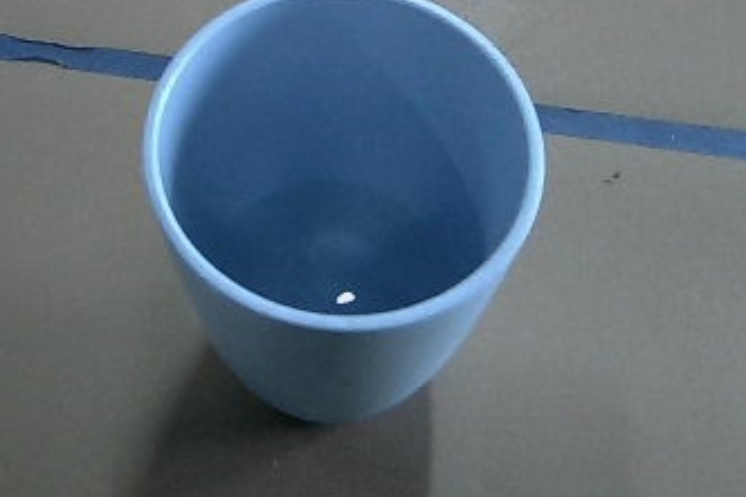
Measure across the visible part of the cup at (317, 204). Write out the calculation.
Physical span ≈ 7.7 cm
Edges: (181, 268), (531, 104)
Apparent span = √((531 − 181)² + (268 − 104)²) = 387 px
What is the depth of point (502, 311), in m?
0.295
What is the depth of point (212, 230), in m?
0.275
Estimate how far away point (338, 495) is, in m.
0.270
